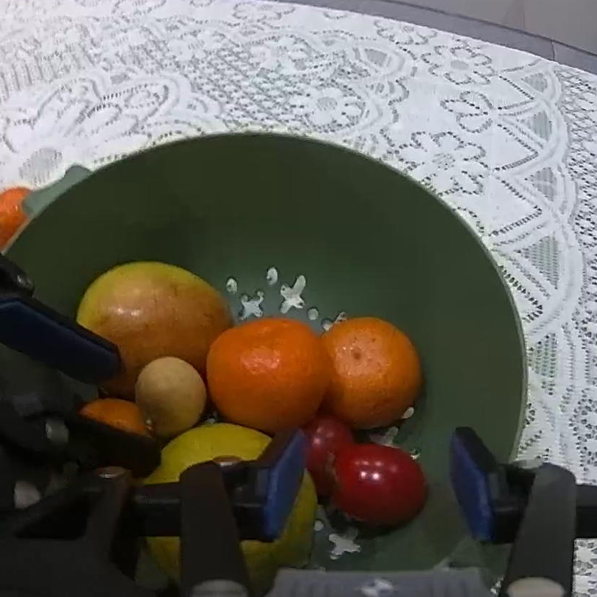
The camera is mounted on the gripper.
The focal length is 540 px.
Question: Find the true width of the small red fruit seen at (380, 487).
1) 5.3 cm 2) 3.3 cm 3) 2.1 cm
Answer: 2)

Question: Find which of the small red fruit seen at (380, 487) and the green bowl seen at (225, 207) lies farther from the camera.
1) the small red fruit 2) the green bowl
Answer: 2)

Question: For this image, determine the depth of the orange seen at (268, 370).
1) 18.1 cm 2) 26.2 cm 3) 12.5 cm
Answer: 1)

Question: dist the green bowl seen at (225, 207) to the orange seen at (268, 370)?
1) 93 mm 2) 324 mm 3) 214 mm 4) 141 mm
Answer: 1)

